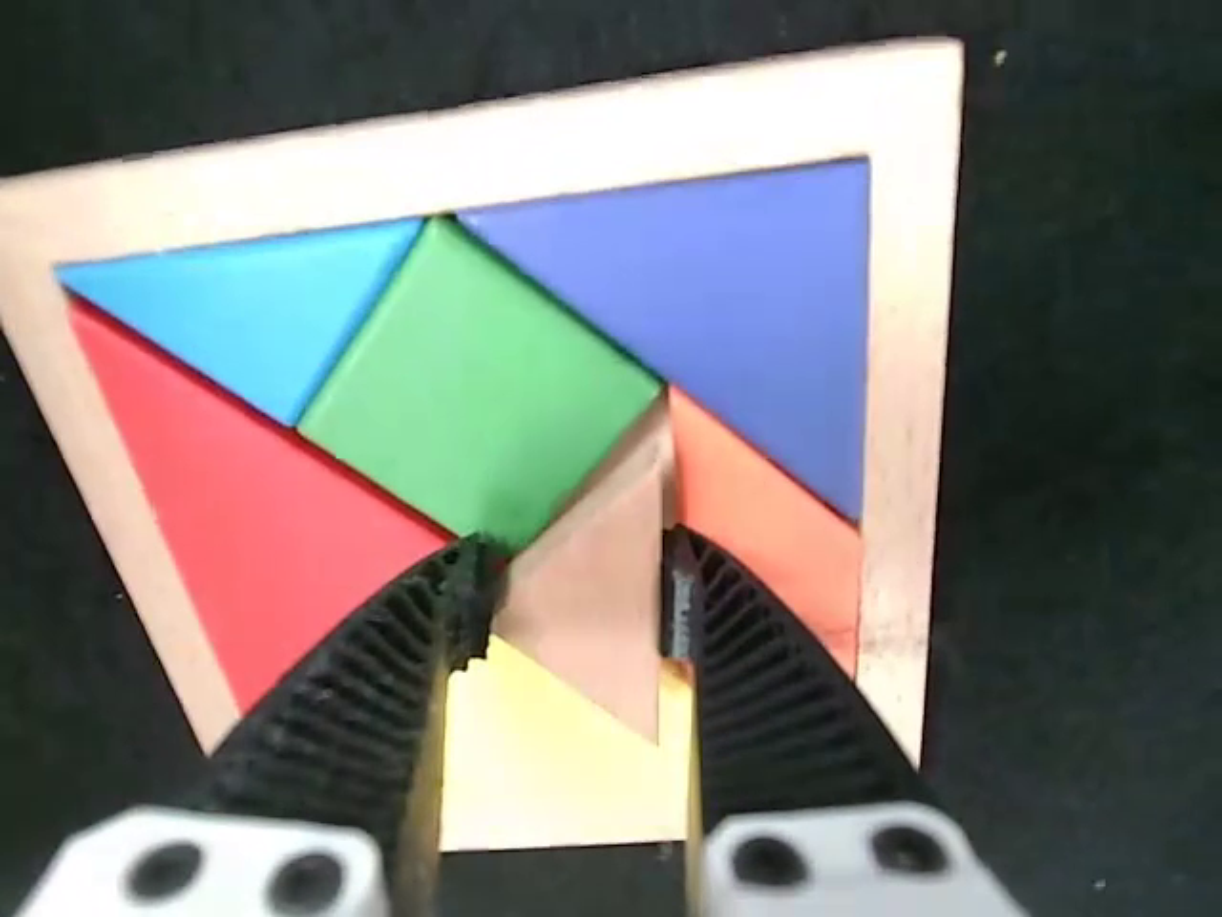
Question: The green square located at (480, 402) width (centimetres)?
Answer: roughly 3.9 centimetres

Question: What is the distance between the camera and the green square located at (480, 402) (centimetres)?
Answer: roughly 12.7 centimetres

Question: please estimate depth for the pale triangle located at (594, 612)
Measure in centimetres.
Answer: roughly 13.0 centimetres

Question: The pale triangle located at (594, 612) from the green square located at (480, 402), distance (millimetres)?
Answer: roughly 36 millimetres

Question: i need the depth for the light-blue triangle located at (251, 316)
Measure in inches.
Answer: roughly 4.8 inches

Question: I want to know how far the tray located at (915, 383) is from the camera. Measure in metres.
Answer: roughly 0.125 metres

